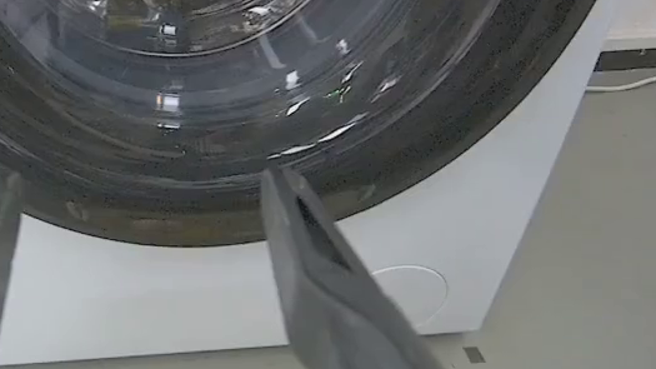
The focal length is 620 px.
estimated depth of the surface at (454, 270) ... 644 mm
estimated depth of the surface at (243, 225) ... 476 mm
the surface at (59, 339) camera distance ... 572 mm
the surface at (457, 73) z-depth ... 435 mm
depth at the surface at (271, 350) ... 679 mm
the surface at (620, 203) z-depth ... 970 mm
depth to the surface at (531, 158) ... 566 mm
